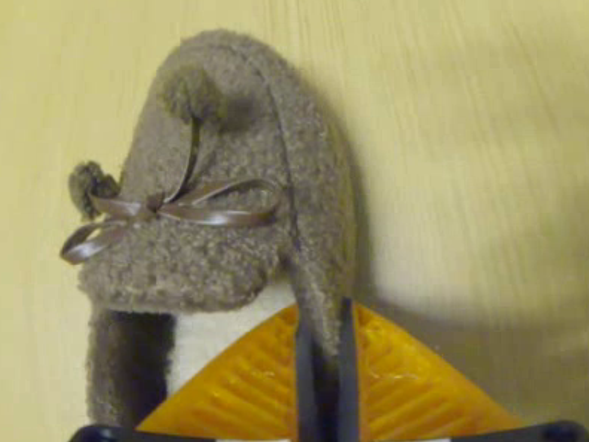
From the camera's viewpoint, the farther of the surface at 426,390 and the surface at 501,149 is the surface at 501,149.
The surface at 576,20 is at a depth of 202 mm.
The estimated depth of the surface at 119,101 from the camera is 262 mm.
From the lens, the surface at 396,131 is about 219 mm away.
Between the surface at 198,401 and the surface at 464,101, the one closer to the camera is the surface at 198,401.
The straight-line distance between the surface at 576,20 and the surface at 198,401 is 254 mm.
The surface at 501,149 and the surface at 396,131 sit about 50 mm from each other.
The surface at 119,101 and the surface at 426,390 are 236 mm apart.
